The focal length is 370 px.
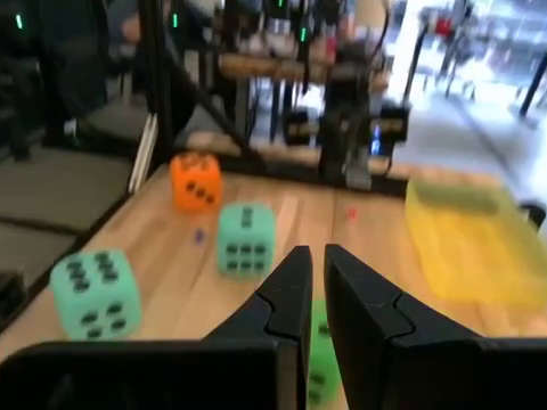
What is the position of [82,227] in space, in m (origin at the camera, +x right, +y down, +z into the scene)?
(-0.992, 0.116, 1.966)

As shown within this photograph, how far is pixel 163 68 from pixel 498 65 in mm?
4611

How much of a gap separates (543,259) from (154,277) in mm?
578

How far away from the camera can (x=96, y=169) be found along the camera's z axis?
2499 millimetres

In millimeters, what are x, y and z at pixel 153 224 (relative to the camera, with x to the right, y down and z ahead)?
(-201, 33, 630)

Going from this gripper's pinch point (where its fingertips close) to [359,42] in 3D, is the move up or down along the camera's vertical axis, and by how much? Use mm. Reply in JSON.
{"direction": "up", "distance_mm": 288}

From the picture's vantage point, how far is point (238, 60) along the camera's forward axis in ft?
5.691

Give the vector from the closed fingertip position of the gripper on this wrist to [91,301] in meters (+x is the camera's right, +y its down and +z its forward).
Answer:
(-0.203, 0.082, 0.283)

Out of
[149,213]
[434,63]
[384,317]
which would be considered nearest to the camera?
[384,317]

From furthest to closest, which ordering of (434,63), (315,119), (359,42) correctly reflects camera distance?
(434,63)
(359,42)
(315,119)

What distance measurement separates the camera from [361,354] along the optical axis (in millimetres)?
75

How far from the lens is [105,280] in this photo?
0.409m

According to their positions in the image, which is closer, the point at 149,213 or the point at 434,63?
the point at 149,213

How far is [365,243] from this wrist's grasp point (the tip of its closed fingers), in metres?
0.538

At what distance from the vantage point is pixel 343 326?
0.283 feet

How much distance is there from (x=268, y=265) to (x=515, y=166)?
3.198m

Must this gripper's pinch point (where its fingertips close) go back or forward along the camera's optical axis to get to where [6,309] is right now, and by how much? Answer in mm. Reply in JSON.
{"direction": "forward", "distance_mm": 328}

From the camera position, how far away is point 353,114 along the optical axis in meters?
0.543

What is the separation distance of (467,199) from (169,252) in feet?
1.828

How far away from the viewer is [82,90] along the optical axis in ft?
2.882

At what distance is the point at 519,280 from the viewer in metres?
0.485

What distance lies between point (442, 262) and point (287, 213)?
0.284 m

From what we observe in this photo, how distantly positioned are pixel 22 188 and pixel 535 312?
254.8cm

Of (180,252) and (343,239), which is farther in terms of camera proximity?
(343,239)

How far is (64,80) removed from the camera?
0.780 metres

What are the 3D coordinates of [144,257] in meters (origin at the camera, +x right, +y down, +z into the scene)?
(-0.191, 0.079, 0.558)
